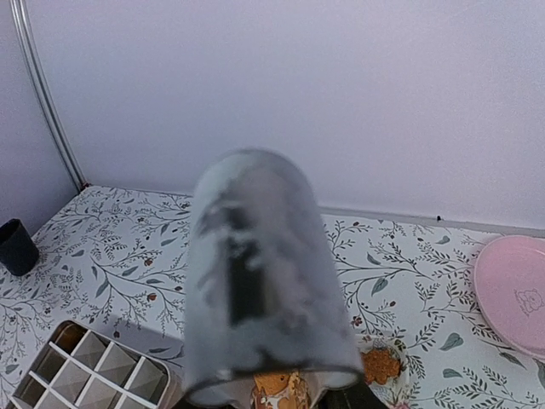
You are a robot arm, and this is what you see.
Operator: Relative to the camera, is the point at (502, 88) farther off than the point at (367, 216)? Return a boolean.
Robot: false
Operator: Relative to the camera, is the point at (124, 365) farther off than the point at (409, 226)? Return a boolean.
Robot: false
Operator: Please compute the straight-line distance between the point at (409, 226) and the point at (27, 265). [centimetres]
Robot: 70.5 centimeters
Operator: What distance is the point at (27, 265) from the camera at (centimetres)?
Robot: 42.4 centimeters
